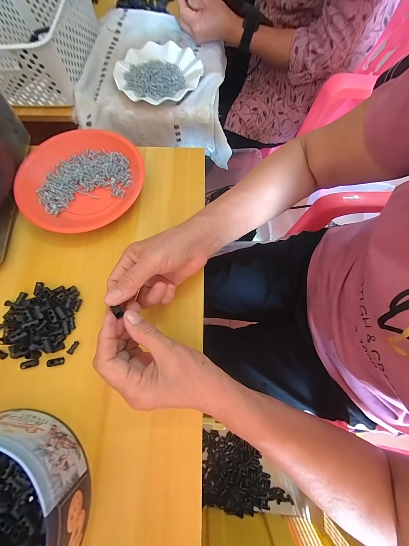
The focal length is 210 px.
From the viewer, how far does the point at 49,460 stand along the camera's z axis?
0.205m

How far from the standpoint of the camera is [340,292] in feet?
1.047

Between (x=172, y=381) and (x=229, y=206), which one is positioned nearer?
(x=172, y=381)

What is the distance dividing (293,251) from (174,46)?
0.535m

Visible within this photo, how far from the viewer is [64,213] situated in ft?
1.120

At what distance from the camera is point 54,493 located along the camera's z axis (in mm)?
191

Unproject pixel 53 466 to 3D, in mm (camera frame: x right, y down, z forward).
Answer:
(-145, 185, 204)

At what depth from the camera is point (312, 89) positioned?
0.526m

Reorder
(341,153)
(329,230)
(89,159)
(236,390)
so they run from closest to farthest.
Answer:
(236,390), (341,153), (89,159), (329,230)

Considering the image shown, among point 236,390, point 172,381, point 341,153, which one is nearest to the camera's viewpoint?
point 172,381

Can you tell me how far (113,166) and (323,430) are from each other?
47.5 cm

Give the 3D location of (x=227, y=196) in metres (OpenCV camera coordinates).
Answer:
(0.029, -0.099, 0.275)

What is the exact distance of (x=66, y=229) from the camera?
1.017 ft

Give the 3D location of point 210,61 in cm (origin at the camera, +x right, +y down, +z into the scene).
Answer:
(1.3, -48.0, 48.4)

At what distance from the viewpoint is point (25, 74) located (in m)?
0.402

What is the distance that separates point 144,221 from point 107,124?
0.289 metres

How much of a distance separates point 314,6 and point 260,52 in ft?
0.390

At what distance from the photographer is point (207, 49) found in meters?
0.494

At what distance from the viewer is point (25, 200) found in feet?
1.075

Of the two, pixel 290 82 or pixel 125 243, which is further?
pixel 290 82

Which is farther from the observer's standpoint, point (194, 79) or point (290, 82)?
point (290, 82)

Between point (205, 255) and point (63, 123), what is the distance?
0.503 m

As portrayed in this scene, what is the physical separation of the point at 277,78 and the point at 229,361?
696 millimetres
